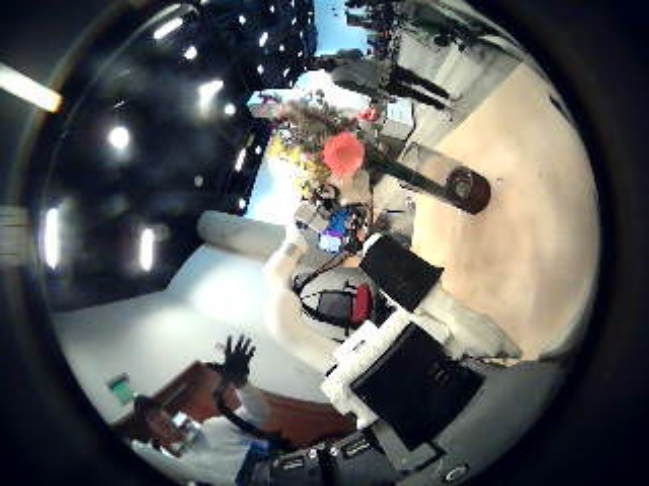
the surface at x=211, y=264 vs the surface at x=211, y=355 nearer: The surface at x=211, y=355.
estimated depth of the surface at x=185, y=298: 5.6 ft.
the surface at x=207, y=256 → the surface at x=264, y=349 length: 6.9 ft.
the surface at x=404, y=112 depth value: 6.2 ft.
the surface at x=185, y=298 to the surface at x=211, y=264 straight line: 2.7 ft.
